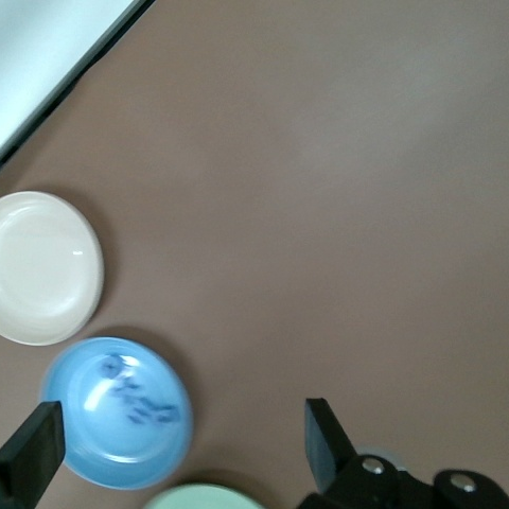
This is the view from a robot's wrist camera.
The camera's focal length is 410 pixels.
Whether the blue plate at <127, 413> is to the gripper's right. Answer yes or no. No.
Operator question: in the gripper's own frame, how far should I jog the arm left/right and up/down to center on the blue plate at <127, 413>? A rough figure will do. Move 10 centimetres left and 19 centimetres down.
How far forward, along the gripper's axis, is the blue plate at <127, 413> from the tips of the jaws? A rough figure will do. Roughly 35 centimetres ahead of the tips.
